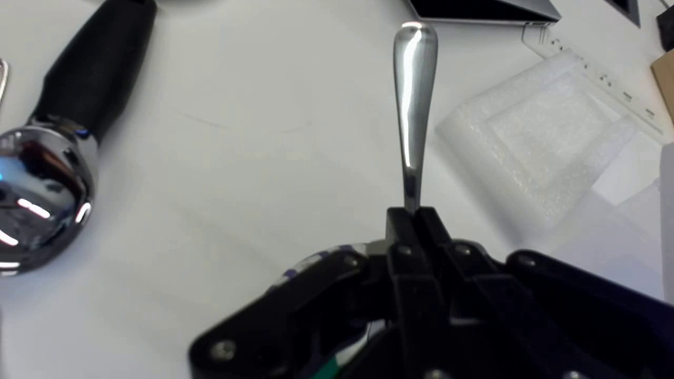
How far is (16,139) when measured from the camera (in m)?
0.156

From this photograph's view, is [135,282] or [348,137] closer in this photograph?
[135,282]

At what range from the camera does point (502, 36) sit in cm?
44.3

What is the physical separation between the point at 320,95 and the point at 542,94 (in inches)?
9.08

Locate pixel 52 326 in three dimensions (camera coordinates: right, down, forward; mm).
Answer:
(-120, 57, 163)

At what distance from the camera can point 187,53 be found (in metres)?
0.252

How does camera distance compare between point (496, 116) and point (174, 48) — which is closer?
point (174, 48)

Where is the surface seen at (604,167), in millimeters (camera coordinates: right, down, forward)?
(241, -22, 352)

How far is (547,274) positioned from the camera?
4.45 inches

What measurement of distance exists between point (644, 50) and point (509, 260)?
0.690 meters

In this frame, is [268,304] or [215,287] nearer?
[268,304]

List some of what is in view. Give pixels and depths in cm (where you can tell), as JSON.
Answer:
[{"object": "black-handled scoop", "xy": [69, 133], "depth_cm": 17.0}, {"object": "laptop", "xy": [482, 10]}]

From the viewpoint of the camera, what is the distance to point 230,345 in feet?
0.283

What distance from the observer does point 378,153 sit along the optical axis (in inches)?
11.15

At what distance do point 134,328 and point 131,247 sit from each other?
0.038 meters

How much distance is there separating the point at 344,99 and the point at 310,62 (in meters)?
0.039

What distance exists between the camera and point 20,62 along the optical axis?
20.4 cm

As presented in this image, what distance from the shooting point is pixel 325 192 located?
24.9 cm
